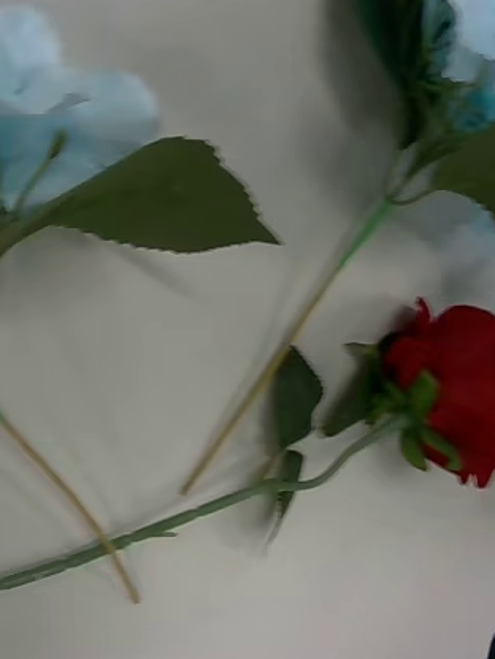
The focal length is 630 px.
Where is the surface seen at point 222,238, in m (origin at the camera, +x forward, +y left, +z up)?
(0.223, 0.009, 0.033)

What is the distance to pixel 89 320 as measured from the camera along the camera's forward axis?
0.880 feet

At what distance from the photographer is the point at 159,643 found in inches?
13.14

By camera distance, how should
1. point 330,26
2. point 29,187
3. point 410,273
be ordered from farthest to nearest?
point 410,273 → point 330,26 → point 29,187

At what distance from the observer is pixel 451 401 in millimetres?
300

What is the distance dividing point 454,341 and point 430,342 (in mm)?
11

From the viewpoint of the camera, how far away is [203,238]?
0.22 m

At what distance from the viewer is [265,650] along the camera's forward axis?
0.37 metres

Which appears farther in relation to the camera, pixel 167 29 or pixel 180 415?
pixel 180 415

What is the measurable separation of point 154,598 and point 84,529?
0.204 ft

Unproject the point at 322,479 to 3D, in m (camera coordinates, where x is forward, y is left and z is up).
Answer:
(0.306, -0.037, -0.074)

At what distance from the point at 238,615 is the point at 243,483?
87 mm

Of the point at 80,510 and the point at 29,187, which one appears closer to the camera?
the point at 29,187

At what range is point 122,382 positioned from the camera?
283mm

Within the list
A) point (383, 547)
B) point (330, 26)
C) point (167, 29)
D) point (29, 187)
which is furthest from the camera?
point (383, 547)

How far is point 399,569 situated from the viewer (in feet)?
1.34

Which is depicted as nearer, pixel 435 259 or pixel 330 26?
pixel 330 26

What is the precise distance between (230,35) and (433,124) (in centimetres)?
10.1

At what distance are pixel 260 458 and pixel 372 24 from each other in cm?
21.3

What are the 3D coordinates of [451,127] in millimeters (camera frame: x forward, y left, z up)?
(287, -92, 91)

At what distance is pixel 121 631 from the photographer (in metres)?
0.32

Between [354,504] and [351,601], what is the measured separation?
0.07 meters

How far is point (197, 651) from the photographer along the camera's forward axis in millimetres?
348
